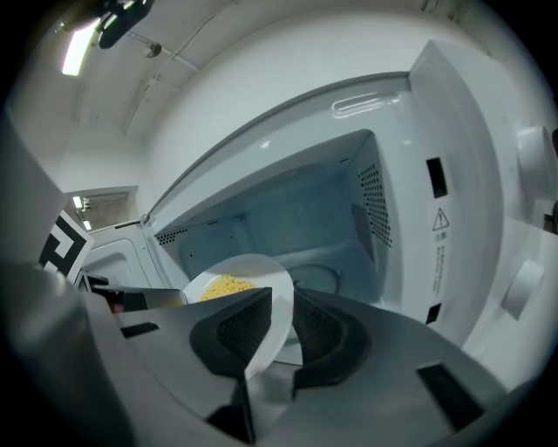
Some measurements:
What's the distance from my viewpoint to point (210,160) (m)? Tell me briefly.
Answer: Roughly 0.095 metres from the viewpoint.
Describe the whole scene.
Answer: A wide-angle view from a gripper shows a white microwave with its door open. The gripper's dark fingers hold a white dish with small yellow pieces in it. Behind are plain white walls and a ceiling with a bright light.
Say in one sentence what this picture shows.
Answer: A gripper holds a white dish of small yellow pieces in front of an open, empty microwave.
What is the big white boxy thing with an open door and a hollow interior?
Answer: A microwave oven
Camera distance of the plate at (282,304) (m)? Tell me briefly.
Answer: Depth: 0.108 metres.
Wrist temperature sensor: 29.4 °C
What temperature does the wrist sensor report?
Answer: 29.4 °C
